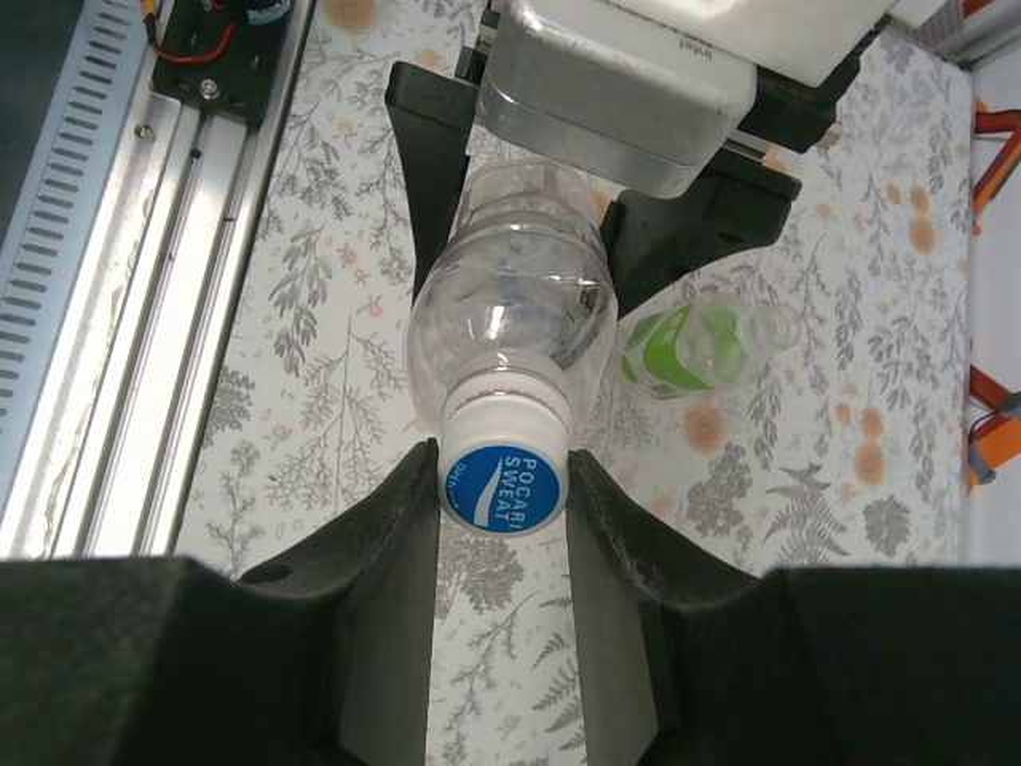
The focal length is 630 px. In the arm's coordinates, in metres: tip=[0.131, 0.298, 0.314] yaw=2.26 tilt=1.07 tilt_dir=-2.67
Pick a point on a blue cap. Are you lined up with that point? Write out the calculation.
Blue cap: at (504, 479)
Spot straight below the gripper: (506, 461)
Error right in the image: about -0.006 m
Error up in the image: about -0.004 m
Image right, in the arm's axes = (cos(yaw), sin(yaw)) = (cos(2.26), sin(2.26)) = (-0.636, 0.772)
Image up, in the arm's axes = (-sin(yaw), cos(yaw)) = (-0.772, -0.636)
Move = error right * image right + error up * image up = -0.006 * (-0.636, 0.772) + (-0.004) * (-0.772, -0.636) = (0.007, -0.002) m
Goal = tip + move = (0.131, 0.298) + (0.007, -0.002) = (0.138, 0.296) m
Length of the move = sqrt(0.007^2 + (-0.002)^2) = 0.007 m
Lined up (within 0.02 m)? 0.007 < 0.02, so yes
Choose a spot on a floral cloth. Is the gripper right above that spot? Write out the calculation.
Floral cloth: at (319, 383)
Spot straight below the gripper: (506, 461)
Error right in the image: about -0.022 m
Error up in the image: about 0.062 m
Image right, in the arm's axes = (cos(yaw), sin(yaw)) = (cos(2.26), sin(2.26)) = (-0.636, 0.772)
Image up, in the arm's axes = (-sin(yaw), cos(yaw)) = (-0.772, -0.636)
Move = error right * image right + error up * image up = -0.022 * (-0.636, 0.772) + 0.062 * (-0.772, -0.636) = (-0.034, -0.056) m
Goal = tip + move = (0.131, 0.298) + (-0.034, -0.056) = (0.097, 0.242) m
Length of the move = sqrt((-0.034)^2 + (-0.056)^2) = 0.066 m
Lined up (within 0.02 m)? 0.066 >= 0.02, so no
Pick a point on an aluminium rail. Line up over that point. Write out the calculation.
Aluminium rail: at (128, 240)
Spot straight below the gripper: (506, 461)
Error right in the image: about -0.146 m
Error up in the image: about 0.147 m
Image right, in the arm's axes = (cos(yaw), sin(yaw)) = (cos(2.26), sin(2.26)) = (-0.636, 0.772)
Image up, in the arm's axes = (-sin(yaw), cos(yaw)) = (-0.772, -0.636)
Move = error right * image right + error up * image up = -0.146 * (-0.636, 0.772) + 0.147 * (-0.772, -0.636) = (-0.021, -0.206) m
Goal = tip + move = (0.131, 0.298) + (-0.021, -0.206) = (0.110, 0.092) m
Length of the move = sqrt((-0.021)^2 + (-0.206)^2) = 0.207 m
Lined up already (within 0.02 m)? 0.207 >= 0.02, so no
